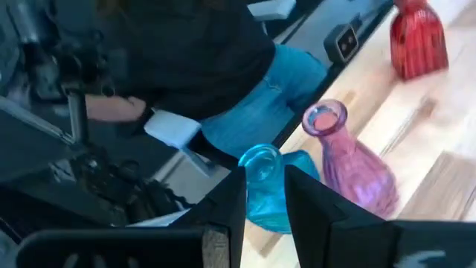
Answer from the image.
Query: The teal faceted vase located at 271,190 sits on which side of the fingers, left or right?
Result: right
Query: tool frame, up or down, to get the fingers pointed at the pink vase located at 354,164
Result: down
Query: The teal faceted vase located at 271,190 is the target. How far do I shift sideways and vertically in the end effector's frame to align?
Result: right: 1.7 centimeters, down: 7.1 centimeters
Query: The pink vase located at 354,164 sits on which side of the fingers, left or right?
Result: right
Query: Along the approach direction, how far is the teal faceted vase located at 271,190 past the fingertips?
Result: 9.5 centimeters
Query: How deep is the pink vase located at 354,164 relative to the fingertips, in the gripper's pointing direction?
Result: 10.4 centimeters
